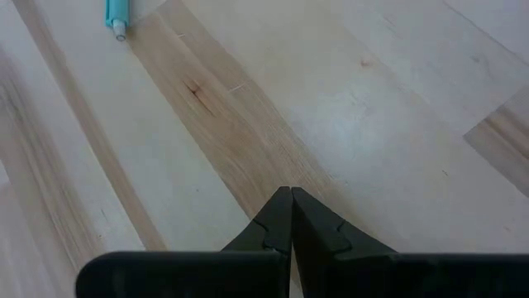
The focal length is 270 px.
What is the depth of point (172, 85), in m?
0.135
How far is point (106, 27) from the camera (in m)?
0.151
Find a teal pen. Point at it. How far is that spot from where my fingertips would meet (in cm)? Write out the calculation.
Where the fingertips would meet: at (291, 196), depth ≈ 10.9 cm
Teal pen: at (116, 15), depth ≈ 14.4 cm
Ahead = object depth − fingertip depth = 14.4 − 10.9 = 3.5 cm
Right of the fingertips ≈ -9.1 cm
Down from the fingertips ≈ -9.2 cm
Total distance = √(ahead² + right² + down²) = √(3.5² + (-9.1)² + (-9.2)²) = 13.4 cm
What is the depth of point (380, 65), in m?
0.123
